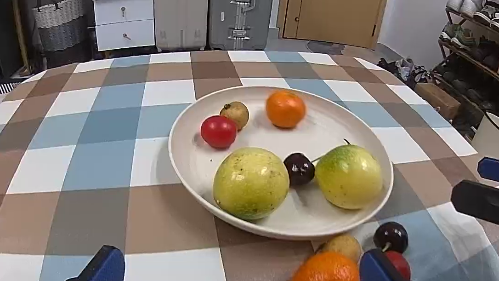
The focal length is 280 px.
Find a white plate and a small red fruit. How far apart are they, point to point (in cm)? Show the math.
White plate: pixel (303, 215), depth: about 24.2 cm
Small red fruit: pixel (217, 130), depth: about 28.3 cm
Difference across the image: about 11.2 cm
Depth difference = 28.3 - 24.2 = 4.1 cm
Total distance = sqrt(difference across the image^2 + depth difference^2) = sqrt(11.2^2 + 4.1^2) = 11.9 cm
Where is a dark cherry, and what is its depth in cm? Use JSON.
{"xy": [390, 236], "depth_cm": 20.5}
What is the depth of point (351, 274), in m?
0.16
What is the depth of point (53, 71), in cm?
44.7
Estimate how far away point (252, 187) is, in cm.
20.0
